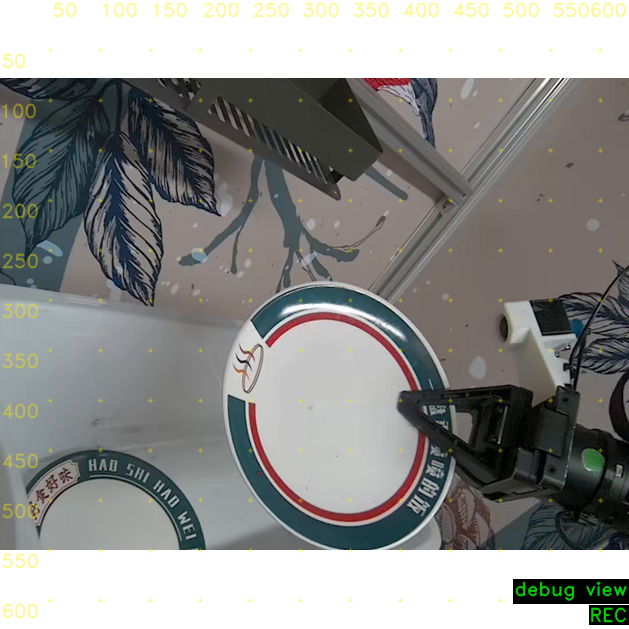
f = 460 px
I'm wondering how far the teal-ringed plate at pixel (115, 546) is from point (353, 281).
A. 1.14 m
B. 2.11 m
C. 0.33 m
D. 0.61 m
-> D. 0.61 m
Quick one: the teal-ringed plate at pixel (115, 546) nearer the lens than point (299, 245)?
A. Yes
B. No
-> A. Yes
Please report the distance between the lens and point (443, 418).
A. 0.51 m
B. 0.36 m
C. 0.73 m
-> B. 0.36 m
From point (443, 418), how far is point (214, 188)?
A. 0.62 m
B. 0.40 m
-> B. 0.40 m
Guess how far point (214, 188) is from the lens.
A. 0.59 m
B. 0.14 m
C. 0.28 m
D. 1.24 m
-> A. 0.59 m
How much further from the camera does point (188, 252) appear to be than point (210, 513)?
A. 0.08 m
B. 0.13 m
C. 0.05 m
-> B. 0.13 m
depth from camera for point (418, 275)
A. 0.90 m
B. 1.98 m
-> A. 0.90 m
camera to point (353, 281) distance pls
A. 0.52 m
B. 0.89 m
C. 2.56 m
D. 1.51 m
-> B. 0.89 m
